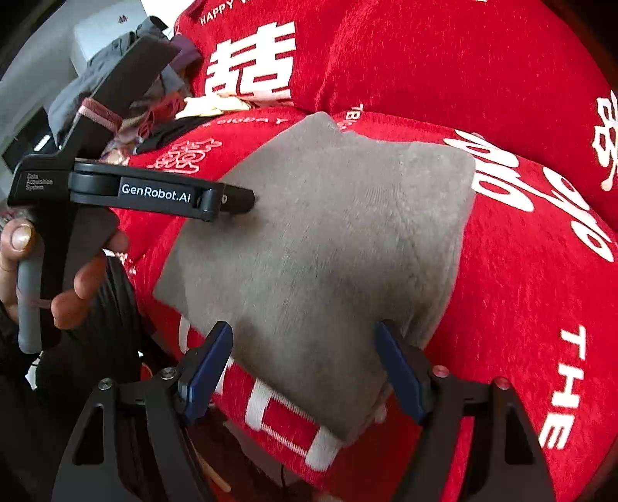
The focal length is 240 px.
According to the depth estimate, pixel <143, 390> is 61 millimetres from the camera.
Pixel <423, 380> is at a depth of 68 millimetres.
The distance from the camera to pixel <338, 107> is 438 millimetres.
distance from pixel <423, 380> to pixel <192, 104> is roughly 816 millimetres
